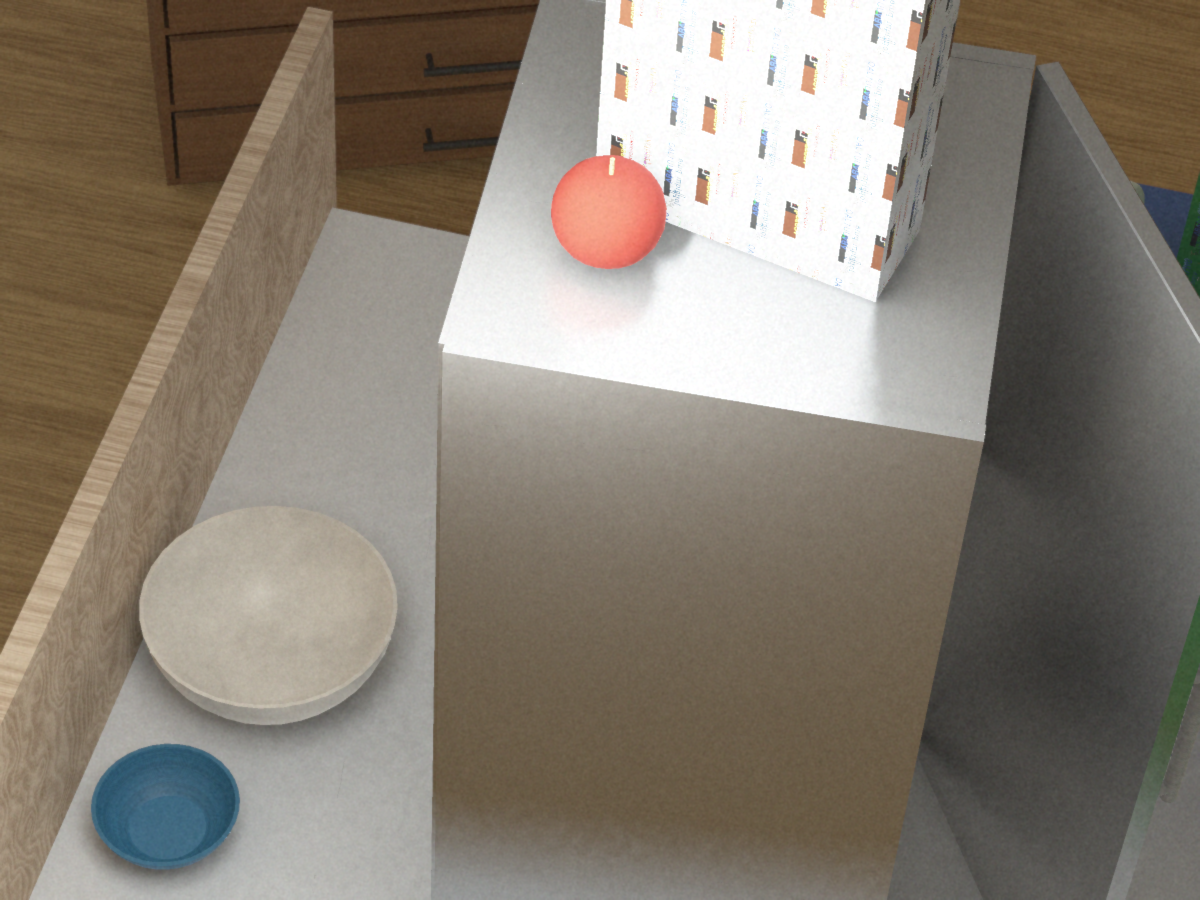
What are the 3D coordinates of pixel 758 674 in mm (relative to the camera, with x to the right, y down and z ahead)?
(89, 126, 1773)

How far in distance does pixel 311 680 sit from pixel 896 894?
1.455ft

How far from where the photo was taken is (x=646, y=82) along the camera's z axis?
1625mm

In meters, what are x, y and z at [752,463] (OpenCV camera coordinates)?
(0.079, 0.007, 1.642)

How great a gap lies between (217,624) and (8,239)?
5.350 ft

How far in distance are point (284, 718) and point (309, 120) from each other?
51.1cm

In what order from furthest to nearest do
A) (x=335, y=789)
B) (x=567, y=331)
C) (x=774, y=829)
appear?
(x=335, y=789) > (x=774, y=829) > (x=567, y=331)

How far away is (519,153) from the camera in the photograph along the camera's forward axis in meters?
1.721

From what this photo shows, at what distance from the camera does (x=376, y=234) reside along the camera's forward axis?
2.567 m

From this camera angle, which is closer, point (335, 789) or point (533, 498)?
point (533, 498)

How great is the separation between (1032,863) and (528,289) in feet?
2.053

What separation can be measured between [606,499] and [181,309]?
63.2 centimetres

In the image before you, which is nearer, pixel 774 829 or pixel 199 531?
pixel 774 829

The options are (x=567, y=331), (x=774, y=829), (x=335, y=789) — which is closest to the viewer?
(x=567, y=331)

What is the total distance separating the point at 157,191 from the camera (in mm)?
3879

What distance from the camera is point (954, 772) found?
2.175 meters

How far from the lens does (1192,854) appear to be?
2206 millimetres

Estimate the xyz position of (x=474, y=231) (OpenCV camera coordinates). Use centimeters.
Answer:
(-6.7, -11.6, 168.0)

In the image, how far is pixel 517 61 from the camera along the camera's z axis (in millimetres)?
3777

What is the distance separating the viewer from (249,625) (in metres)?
2.293

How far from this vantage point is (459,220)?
387.1 centimetres

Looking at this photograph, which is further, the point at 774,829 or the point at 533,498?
the point at 774,829

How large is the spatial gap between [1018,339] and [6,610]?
1.803m
